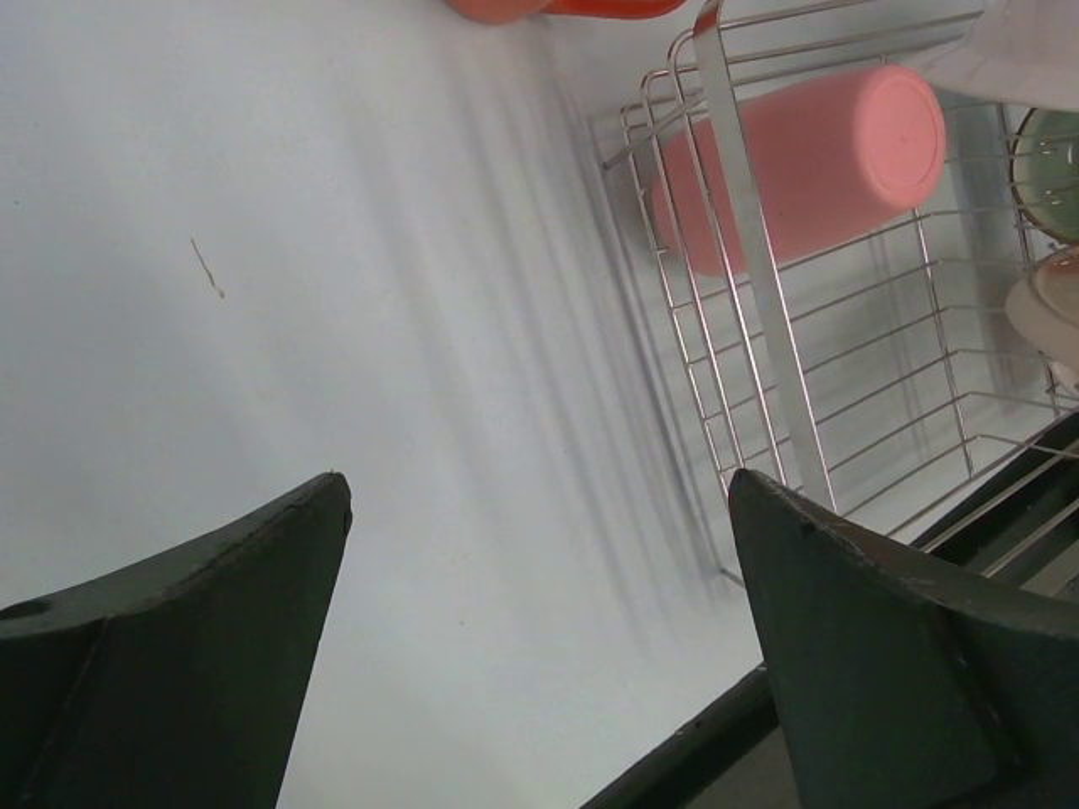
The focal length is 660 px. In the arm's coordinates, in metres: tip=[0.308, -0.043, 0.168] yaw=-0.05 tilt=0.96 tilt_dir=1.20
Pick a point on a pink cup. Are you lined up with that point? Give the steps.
Pink cup: at (793, 160)
Going straight down, the gripper lands at: (397, 453)
Offset right in the picture ≈ 0.128 m
Offset up in the picture ≈ 0.112 m
Picture right, in the arm's axes = (cos(yaw), sin(yaw)) = (cos(-0.05), sin(-0.05)) = (0.999, -0.050)
Picture up, in the arm's axes = (-sin(yaw), cos(yaw)) = (0.050, 0.999)
Move = offset right * picture right + offset up * picture up = 0.128 * (0.999, -0.050) + 0.112 * (0.050, 0.999) = (0.133, 0.105) m
New position = tip + move = (0.308, -0.043) + (0.133, 0.105) = (0.441, 0.062) m
Length of the move = sqrt(0.133^2 + 0.105^2) = 0.169 m
Lined up (within 0.02 m)? 0.169 >= 0.02, so no
